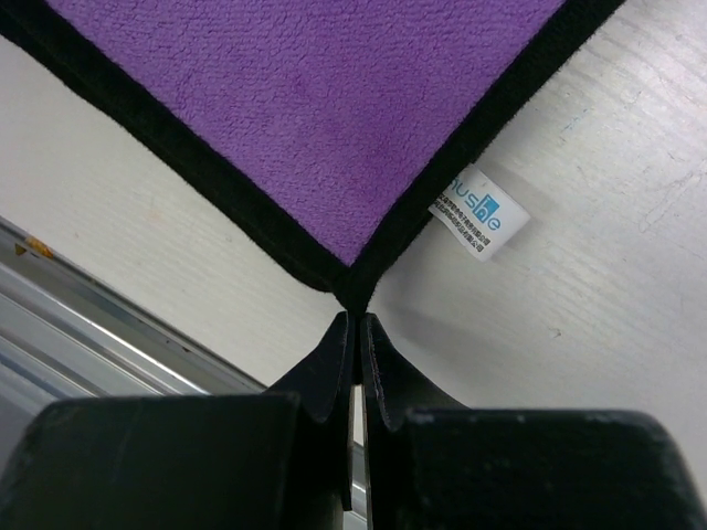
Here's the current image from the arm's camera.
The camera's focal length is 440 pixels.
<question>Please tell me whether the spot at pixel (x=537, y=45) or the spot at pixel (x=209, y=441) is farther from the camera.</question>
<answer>the spot at pixel (x=537, y=45)</answer>
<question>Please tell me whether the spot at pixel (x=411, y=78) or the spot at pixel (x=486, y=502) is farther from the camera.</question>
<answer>the spot at pixel (x=411, y=78)</answer>
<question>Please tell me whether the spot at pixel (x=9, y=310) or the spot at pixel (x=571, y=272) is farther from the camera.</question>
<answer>the spot at pixel (x=9, y=310)</answer>
